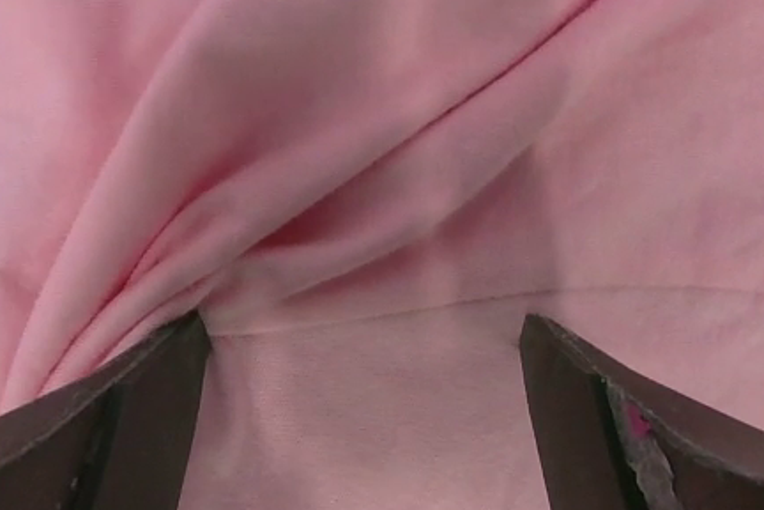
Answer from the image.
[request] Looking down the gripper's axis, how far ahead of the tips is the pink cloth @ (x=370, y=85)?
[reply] Around 0.030 m to go.
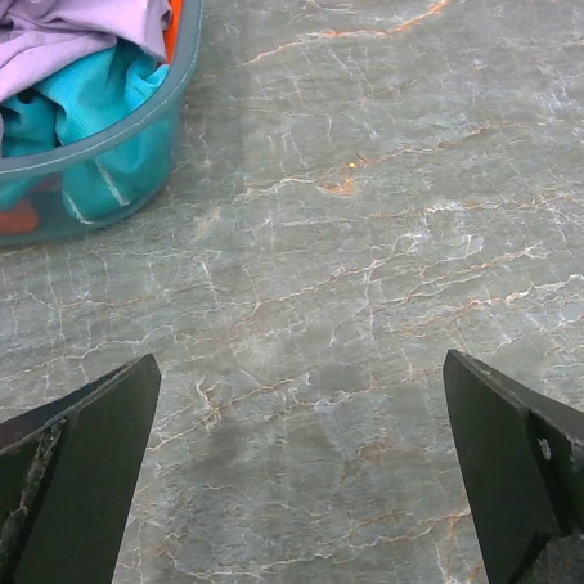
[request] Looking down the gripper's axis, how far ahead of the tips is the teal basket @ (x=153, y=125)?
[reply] Around 0.114 m to go.
